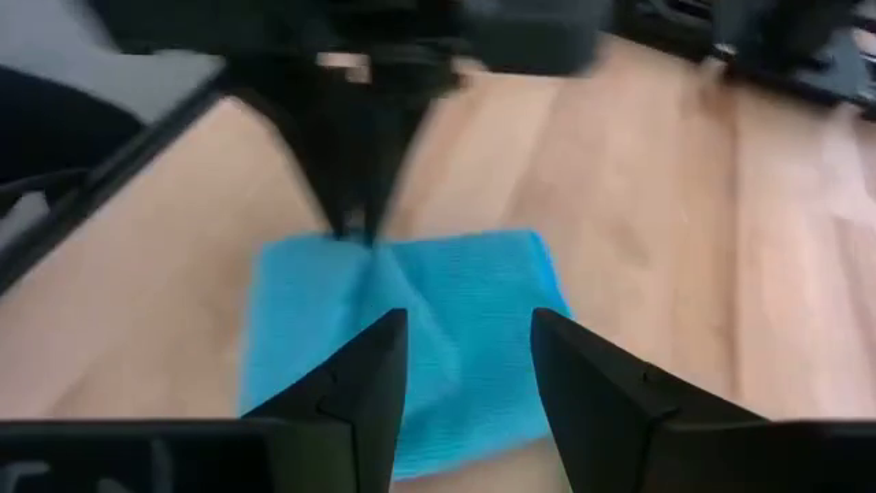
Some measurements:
1. Are my fingertips within 6.4 inches of the blue cloth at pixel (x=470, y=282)? Reply YES or NO.
YES
